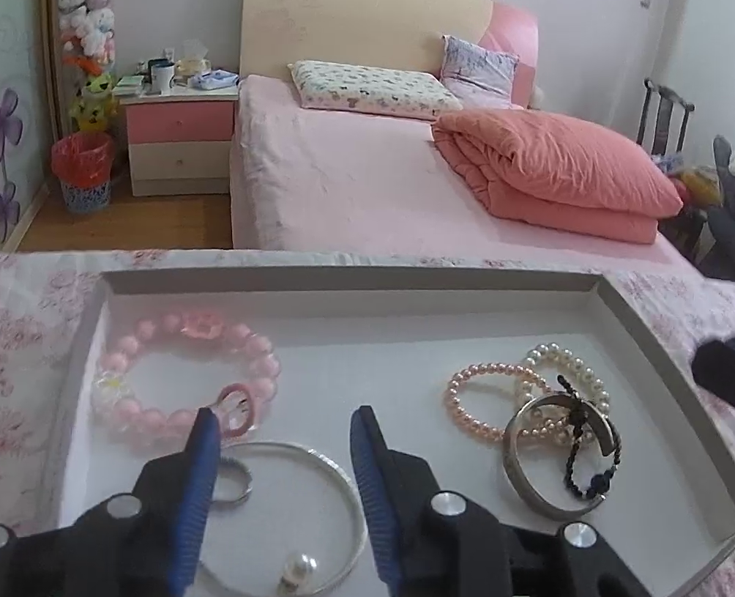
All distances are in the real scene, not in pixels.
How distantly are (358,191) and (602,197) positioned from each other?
673 mm

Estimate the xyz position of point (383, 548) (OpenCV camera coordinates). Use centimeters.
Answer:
(0.5, 4.8, 7.8)

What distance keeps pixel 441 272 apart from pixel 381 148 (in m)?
1.172

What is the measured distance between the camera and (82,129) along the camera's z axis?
1548mm

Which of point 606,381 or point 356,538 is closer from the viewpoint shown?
point 356,538

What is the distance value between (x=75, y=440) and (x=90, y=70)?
1918 millimetres

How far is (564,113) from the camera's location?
2.402 meters

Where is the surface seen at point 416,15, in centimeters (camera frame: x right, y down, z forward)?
(28.1, -129.7, 178.5)

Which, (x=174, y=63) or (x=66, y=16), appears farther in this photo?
(x=174, y=63)

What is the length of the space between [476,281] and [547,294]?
2.43 inches

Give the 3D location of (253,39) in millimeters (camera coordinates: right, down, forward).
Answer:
(-443, -1121, 1666)

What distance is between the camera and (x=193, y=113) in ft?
5.095

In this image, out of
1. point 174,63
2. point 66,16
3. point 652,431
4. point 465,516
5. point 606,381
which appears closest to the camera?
point 465,516

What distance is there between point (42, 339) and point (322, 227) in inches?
30.00

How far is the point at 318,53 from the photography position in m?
1.785

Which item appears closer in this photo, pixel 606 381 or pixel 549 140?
pixel 606 381

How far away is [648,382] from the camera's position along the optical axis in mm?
254

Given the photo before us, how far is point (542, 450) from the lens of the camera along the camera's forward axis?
0.687ft

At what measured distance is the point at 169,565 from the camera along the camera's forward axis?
0.195 ft

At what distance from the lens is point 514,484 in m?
0.186

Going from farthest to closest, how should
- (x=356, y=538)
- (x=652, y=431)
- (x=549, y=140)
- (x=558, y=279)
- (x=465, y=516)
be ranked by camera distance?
(x=549, y=140) → (x=558, y=279) → (x=652, y=431) → (x=356, y=538) → (x=465, y=516)

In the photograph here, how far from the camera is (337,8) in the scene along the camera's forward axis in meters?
1.683

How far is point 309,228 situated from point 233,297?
71.5 cm
